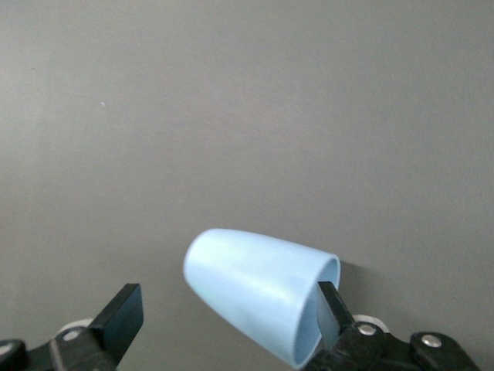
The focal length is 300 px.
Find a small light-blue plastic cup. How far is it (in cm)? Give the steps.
Location: (258, 280)
Opposite edges: (241, 331), (273, 237)
Size in the image = √((273 − 241)² + (331 − 237)²) = 99 px
Actual size ≈ 6.7 cm
Depth = focal length × actual size ÷ size in the image = 300 × 6.7 ÷ 99 = 20.3 cm
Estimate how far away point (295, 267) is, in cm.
18.5
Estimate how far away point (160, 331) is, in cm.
31.7
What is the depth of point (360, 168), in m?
0.237
